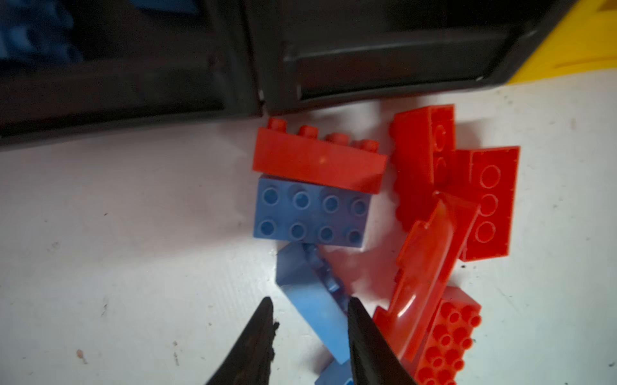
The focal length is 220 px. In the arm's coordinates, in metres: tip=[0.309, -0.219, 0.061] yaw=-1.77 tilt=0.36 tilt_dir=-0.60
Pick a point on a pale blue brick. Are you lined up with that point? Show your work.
Pale blue brick: at (314, 313)
Spot straight below the gripper: (304, 289)
Offset right in the picture ≈ 0.005 m
Offset up in the picture ≈ -0.013 m
Picture right, in the arm's axes = (cos(yaw), sin(yaw)) = (cos(-1.77), sin(-1.77)) = (-0.198, -0.980)
Picture up, in the arm's axes = (-sin(yaw), cos(yaw)) = (0.980, -0.198)
Move = offset right · picture right + offset up · picture up = 0.005 · (-0.198, -0.980) + (-0.013) · (0.980, -0.198) = (-0.014, -0.002) m
Goal = tip + move = (0.309, -0.219) + (-0.014, -0.002) = (0.295, -0.221) m
Length of the move = √((-0.014)² + (-0.002)²) = 0.014 m
Lined up (within 0.02 m)? 0.014 < 0.02, so yes
